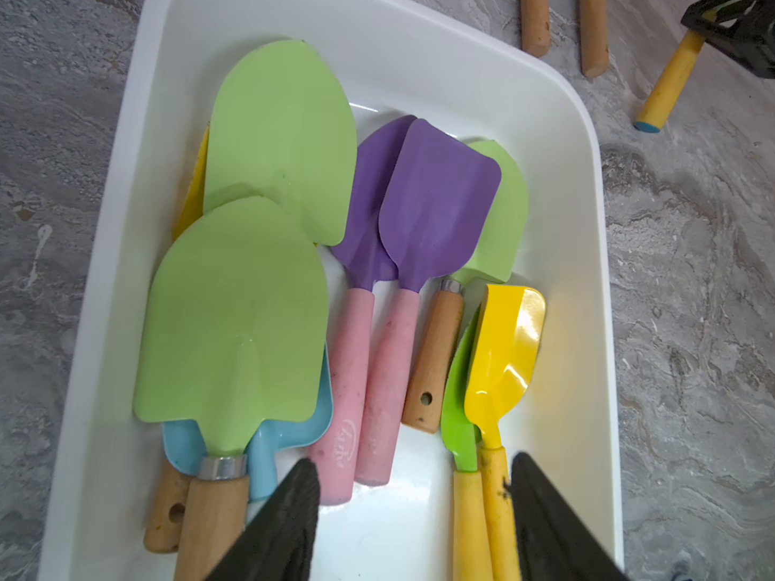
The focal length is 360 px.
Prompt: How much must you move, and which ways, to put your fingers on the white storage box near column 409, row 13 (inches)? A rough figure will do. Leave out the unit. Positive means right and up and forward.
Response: (0, 5, 6)

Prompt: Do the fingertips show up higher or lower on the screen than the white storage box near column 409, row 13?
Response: lower

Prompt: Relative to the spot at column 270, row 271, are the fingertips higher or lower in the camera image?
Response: lower

